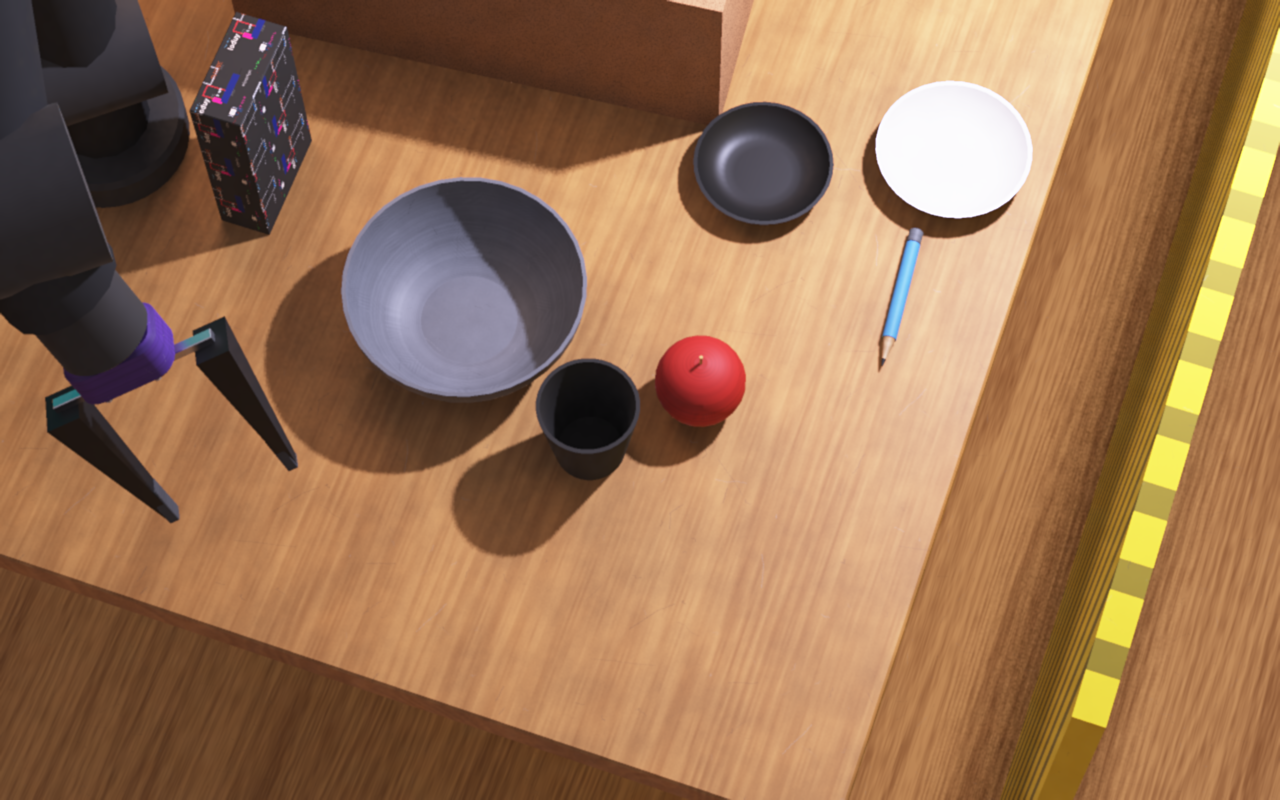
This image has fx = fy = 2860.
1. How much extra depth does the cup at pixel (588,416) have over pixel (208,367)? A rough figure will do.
From the camera, the cup at pixel (588,416) is more distant than pixel (208,367) by 0.4 metres.
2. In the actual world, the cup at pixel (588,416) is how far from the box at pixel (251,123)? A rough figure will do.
As the crow flies, the cup at pixel (588,416) to the box at pixel (251,123) is 0.3 metres.
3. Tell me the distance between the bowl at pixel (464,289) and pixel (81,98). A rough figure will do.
The straight-line distance between the bowl at pixel (464,289) and pixel (81,98) is 0.3 metres.
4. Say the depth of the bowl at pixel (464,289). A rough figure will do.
The bowl at pixel (464,289) sits 2.2 metres from the camera.
